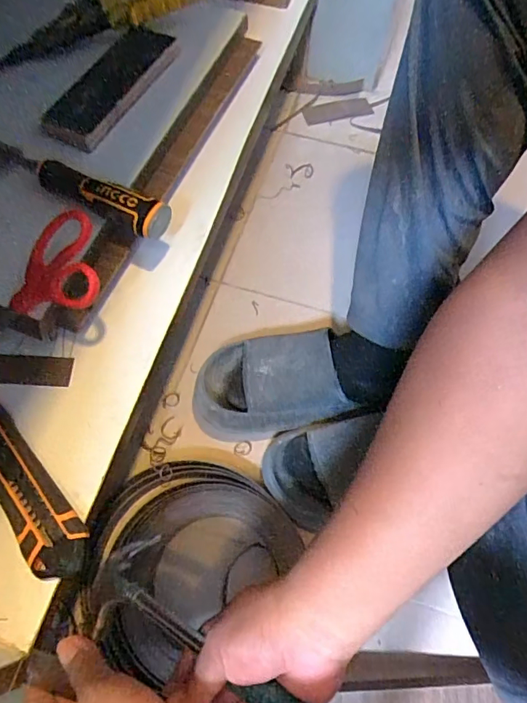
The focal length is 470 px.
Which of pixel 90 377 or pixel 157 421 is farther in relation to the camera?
pixel 157 421

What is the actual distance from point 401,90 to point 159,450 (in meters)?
0.442

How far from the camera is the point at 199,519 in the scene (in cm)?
50.1

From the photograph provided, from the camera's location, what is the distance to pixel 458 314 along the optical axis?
0.841 feet

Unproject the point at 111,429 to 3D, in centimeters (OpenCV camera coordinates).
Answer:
(-13.6, 7.0, 42.2)

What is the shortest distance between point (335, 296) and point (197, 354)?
19.7 centimetres

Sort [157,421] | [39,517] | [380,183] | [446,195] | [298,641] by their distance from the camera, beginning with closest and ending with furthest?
1. [298,641]
2. [39,517]
3. [446,195]
4. [380,183]
5. [157,421]

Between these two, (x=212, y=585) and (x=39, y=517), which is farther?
(x=212, y=585)

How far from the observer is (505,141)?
408 millimetres

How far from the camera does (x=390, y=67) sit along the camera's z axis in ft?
2.478

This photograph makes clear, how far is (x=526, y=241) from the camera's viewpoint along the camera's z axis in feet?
0.761

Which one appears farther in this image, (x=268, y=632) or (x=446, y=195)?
(x=446, y=195)

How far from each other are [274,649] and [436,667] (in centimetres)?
25.5

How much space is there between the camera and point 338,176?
2.308 ft

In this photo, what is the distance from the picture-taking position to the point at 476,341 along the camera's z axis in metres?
0.246

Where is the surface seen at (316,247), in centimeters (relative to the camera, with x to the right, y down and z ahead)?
(7.4, -14.6, 66.7)

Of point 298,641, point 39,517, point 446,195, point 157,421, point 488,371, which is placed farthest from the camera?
point 157,421

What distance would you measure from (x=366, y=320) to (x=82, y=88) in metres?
0.451

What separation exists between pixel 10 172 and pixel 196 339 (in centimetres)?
27.6

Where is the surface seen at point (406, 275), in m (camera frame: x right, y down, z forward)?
(0.139, -0.074, 0.461)

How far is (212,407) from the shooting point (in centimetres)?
50.3

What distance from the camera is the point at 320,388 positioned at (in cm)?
49.3
